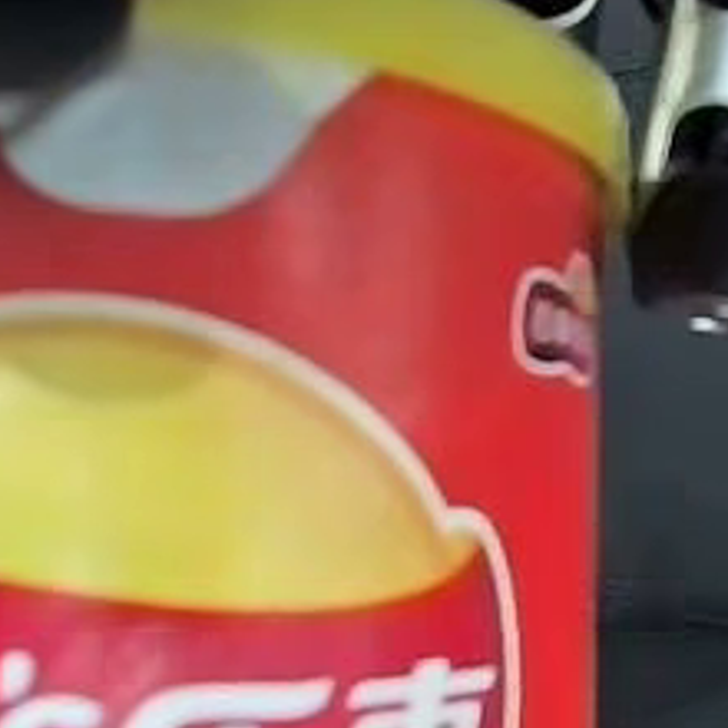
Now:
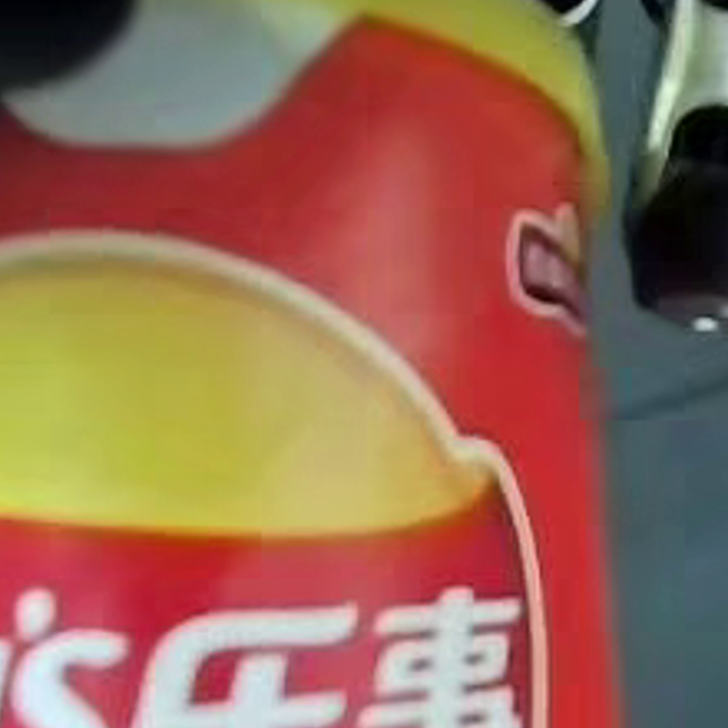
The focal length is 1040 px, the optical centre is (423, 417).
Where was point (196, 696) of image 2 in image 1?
moved
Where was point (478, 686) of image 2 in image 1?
moved
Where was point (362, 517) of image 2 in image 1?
moved
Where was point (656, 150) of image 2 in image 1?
on the gripper
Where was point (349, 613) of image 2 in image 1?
moved
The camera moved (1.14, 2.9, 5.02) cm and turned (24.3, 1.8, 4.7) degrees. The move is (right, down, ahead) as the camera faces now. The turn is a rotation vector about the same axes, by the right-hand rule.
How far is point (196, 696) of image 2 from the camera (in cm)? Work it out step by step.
In image 1: it moved, so can't triangulate
Depth by eye ~ 5.7 cm
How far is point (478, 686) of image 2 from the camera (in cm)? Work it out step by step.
In image 1: it moved, so can't triangulate
Depth by eye ~ 6.4 cm
